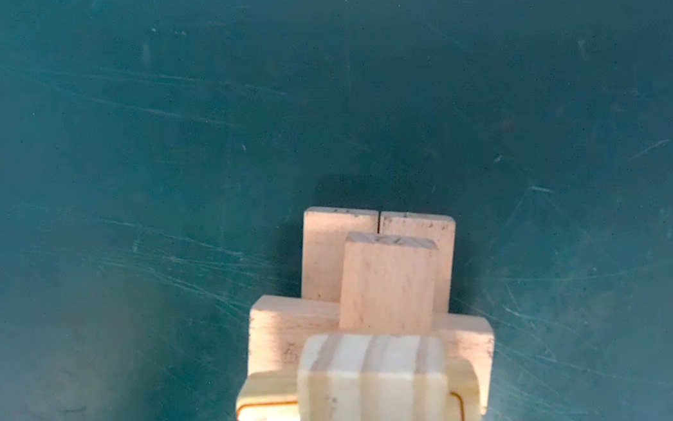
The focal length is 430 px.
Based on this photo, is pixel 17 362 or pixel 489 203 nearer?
pixel 489 203

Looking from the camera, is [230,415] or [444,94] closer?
[444,94]

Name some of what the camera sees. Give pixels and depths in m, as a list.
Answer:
- pale bar [370,397]: 0.078 m

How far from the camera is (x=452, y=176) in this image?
150mm

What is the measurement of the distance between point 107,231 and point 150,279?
0.023 metres

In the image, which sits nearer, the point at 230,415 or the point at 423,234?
the point at 423,234

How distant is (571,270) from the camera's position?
0.148 metres

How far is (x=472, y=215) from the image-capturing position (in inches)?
5.91

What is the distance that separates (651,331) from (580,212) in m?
0.048

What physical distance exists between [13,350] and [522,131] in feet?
0.693

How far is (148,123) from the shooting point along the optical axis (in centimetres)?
16.1

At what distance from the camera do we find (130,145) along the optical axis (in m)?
0.163

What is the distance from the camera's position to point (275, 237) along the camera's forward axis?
0.160 metres

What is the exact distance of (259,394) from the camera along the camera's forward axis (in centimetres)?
10.8

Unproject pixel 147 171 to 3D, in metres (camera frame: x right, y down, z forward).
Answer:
(-0.069, -0.013, 0.163)

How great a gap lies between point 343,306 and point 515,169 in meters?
0.077

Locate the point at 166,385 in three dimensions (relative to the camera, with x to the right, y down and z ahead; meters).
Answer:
(-0.067, 0.065, 0.171)

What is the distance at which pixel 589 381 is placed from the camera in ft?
0.494
